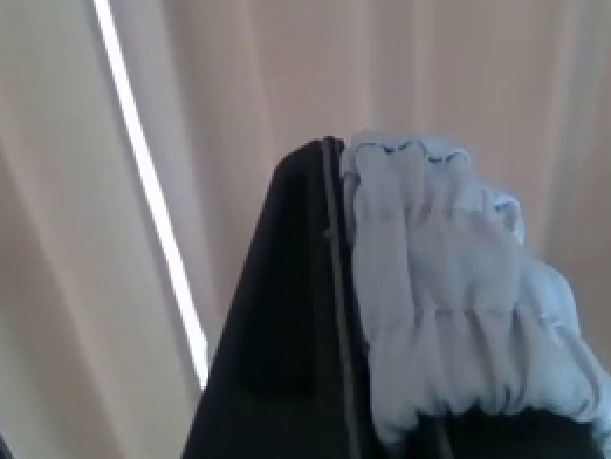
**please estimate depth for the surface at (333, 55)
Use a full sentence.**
The camera sees the surface at (333, 55) at a depth of 644 millimeters.

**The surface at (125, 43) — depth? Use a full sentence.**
The surface at (125, 43) appears at a camera distance of 561 millimeters.

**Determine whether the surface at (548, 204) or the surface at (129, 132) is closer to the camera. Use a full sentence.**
Of the surface at (548, 204) and the surface at (129, 132), the lower depth value goes to the surface at (129, 132).

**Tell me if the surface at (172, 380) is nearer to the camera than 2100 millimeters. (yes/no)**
Yes.

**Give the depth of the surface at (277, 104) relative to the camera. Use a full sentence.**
The camera sees the surface at (277, 104) at a depth of 689 millimeters.

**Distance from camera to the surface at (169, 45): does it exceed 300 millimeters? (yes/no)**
Yes.

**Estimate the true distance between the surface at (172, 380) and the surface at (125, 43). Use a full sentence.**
Between the surface at (172, 380) and the surface at (125, 43), the distance is 424 millimeters.

